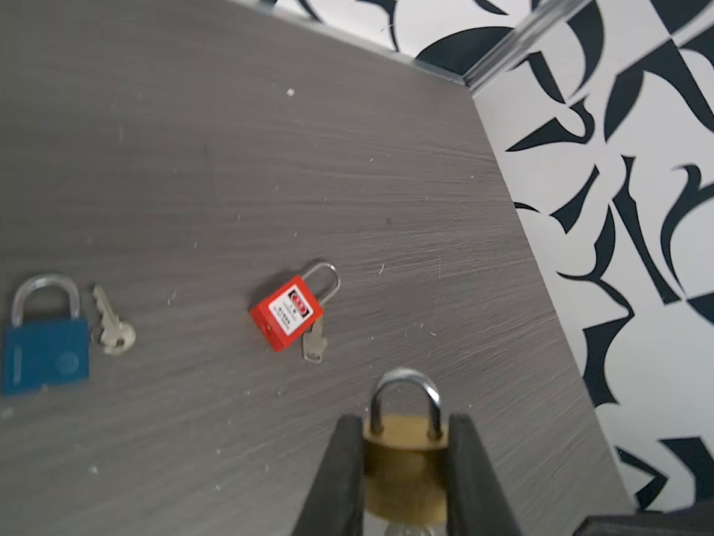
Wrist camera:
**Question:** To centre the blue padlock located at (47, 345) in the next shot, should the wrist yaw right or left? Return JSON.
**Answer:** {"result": "left"}

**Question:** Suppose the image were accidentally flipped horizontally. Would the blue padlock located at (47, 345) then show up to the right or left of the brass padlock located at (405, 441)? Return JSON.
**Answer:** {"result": "right"}

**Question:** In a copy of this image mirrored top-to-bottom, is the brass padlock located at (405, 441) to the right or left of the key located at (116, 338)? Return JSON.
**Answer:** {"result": "right"}

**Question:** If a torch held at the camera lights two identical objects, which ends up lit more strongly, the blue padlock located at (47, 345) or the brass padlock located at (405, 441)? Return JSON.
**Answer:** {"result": "the brass padlock"}

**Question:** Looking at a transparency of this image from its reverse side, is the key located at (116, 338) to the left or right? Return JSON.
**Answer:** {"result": "right"}

